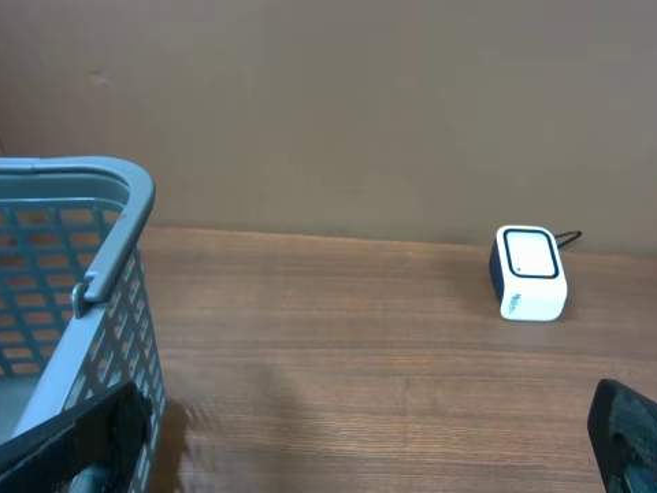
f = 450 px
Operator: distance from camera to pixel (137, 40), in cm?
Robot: Roughly 61.3 centimetres.
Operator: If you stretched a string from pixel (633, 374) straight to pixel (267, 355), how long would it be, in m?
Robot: The distance is about 0.473 metres.
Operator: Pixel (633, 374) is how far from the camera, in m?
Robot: I'd say 0.537 metres.
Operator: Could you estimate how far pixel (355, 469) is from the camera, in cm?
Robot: Estimated at 45.5 centimetres.
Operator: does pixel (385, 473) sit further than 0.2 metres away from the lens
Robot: Yep.
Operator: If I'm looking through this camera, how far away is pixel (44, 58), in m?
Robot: Its depth is about 0.643 metres.
